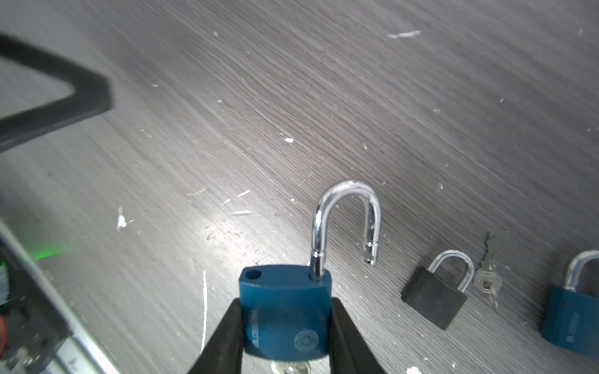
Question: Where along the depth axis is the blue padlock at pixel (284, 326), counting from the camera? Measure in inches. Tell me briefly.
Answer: 3.1 in, roughly.

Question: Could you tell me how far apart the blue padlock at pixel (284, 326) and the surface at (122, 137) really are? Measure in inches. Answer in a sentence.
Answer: It comes to 9.0 in.

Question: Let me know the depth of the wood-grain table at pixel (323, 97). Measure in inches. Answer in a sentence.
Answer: The camera is 6.8 in from the wood-grain table at pixel (323, 97).

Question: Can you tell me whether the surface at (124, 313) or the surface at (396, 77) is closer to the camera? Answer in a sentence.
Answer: The surface at (396, 77) is closer.

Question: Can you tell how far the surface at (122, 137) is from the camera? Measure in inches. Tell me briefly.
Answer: 8.1 in, roughly.

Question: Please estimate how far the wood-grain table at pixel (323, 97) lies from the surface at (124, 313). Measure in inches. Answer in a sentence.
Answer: The distance is about 10.4 in.

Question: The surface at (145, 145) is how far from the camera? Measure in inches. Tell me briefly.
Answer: About 8.0 in.

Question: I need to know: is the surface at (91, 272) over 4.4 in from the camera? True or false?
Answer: True.

